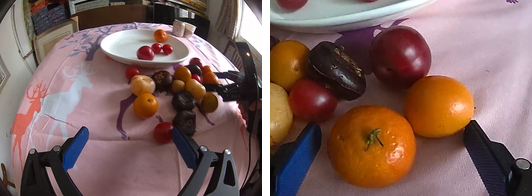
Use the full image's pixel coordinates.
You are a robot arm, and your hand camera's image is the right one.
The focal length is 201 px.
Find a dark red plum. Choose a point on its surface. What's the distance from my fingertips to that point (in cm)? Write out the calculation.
Where the fingertips would meet: at (395, 124), depth ≈ 12.9 cm
Dark red plum: at (400, 56), depth ≈ 11.5 cm
Forward = object depth − fingertip depth = 11.5 − 12.9 = -1.4 cm
Right of the fingertips ≈ 0.3 cm
Down from the fingertips ≈ -4.4 cm
Distance = √(forward² + right² + down²) = √((-1.4)² + 0.3² + (-4.4)²) = 4.6 cm
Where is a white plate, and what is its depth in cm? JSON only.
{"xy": [314, 23], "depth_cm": 12.8}
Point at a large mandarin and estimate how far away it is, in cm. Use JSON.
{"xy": [372, 147], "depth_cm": 8.3}
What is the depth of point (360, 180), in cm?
8.3
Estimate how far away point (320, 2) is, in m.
0.199
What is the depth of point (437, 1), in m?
0.196
